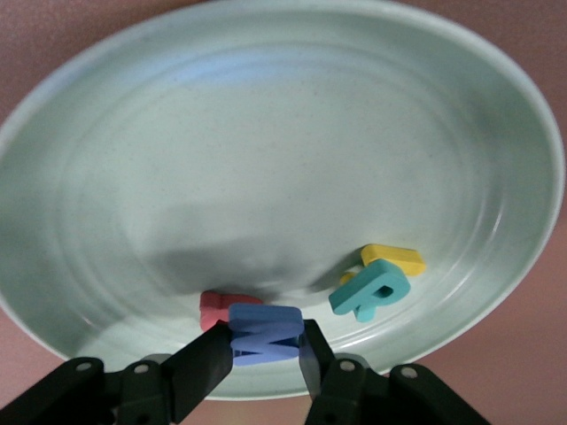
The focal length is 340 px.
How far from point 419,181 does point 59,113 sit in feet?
0.393

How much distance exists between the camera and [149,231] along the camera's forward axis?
13.4 cm

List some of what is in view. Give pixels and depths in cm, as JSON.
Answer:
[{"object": "yellow letter", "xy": [394, 259], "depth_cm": 15.1}]

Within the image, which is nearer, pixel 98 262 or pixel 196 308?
pixel 98 262

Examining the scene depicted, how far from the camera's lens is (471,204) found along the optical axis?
0.138 meters

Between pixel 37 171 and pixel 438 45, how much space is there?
4.49 inches

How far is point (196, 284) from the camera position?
158 millimetres

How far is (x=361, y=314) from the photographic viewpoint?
0.163m

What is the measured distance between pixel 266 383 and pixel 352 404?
0.118m

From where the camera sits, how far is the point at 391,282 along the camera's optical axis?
149 mm

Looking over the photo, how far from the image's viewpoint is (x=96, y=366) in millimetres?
106

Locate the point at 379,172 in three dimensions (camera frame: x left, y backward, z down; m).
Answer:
(-0.035, -0.129, -0.017)

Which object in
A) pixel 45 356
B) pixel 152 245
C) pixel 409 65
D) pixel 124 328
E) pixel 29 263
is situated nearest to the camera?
pixel 409 65

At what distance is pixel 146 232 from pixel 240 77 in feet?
0.235

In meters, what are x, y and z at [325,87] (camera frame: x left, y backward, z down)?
(-0.012, -0.104, -0.039)

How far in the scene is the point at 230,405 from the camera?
10.58 inches

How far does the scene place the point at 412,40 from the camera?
0.278 feet
